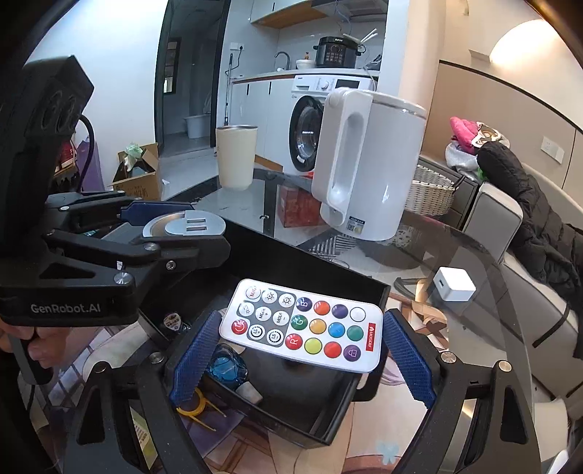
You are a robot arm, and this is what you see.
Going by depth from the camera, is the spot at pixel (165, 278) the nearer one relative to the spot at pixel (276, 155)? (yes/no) yes
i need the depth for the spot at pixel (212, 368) 147 mm
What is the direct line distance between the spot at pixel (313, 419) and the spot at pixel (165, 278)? 168 mm
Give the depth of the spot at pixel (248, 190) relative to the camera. 437 mm
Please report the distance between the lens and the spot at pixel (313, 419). 134 mm
